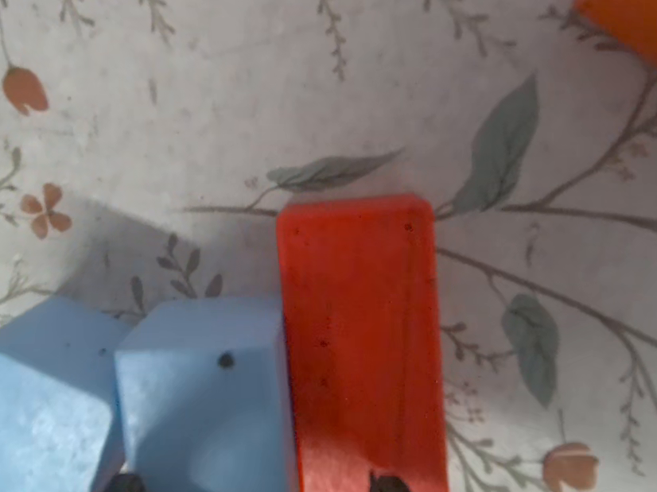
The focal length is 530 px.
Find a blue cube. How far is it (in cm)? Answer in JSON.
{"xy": [205, 399], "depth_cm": 9.4}
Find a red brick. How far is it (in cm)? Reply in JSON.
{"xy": [361, 358], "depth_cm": 10.3}
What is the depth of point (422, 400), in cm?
10.2
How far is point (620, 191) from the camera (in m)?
0.108
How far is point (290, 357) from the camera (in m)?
0.105
